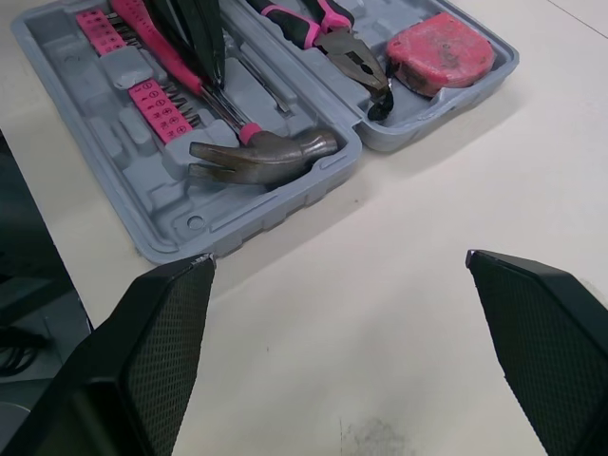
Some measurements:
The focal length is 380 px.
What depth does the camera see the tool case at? 176mm
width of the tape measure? 61mm
